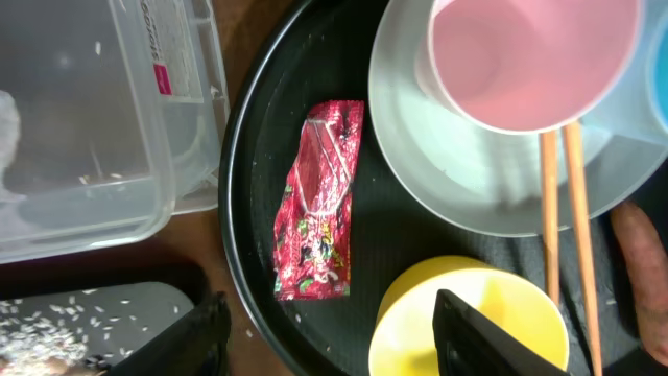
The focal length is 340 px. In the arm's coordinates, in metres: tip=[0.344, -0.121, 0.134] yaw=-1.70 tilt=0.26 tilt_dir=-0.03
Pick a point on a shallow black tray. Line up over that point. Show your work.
Shallow black tray: pixel (309, 71)
Where the gripper would land: (338, 202)
Offset right in the picture ≈ -0.020 m
Offset up in the picture ≈ 0.083 m
Picture right, in the arm's axes = (cos(yaw), sin(yaw)) = (cos(-1.70), sin(-1.70)) = (-0.129, -0.992)
Picture up, in the arm's axes = (-sin(yaw), cos(yaw)) = (0.992, -0.129)
Move = offset right × picture right + offset up × picture up = -0.020 × (-0.129, -0.992) + 0.083 × (0.992, -0.129) = (0.085, 0.009) m
New position = tip + move = (0.344, -0.121) + (0.085, 0.009) = (0.429, -0.112) m
Length of the move = √(0.085² + 0.009²) = 0.085 m
Already lined up (within 0.02 m)? 0.085 ≥ 0.02, so no
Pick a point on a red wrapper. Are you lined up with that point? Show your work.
Red wrapper: pixel (311, 225)
Where the gripper would land: (338, 202)
Offset right in the picture ≈ -0.018 m
Offset up in the picture ≈ -0.014 m
Picture right, in the arm's axes = (cos(yaw), sin(yaw)) = (cos(-1.70), sin(-1.70)) = (-0.129, -0.992)
Picture up, in the arm's axes = (-sin(yaw), cos(yaw)) = (0.992, -0.129)
Move = offset right × picture right + offset up × picture up = -0.018 × (-0.129, -0.992) + (-0.014) × (0.992, -0.129) = (-0.012, 0.020) m
New position = tip + move = (0.344, -0.121) + (-0.012, 0.020) = (0.332, -0.101) m
Length of the move = √((-0.012)² + 0.020²) = 0.023 m
Lined up (within 0.02 m)? 0.023 ≥ 0.02, so no
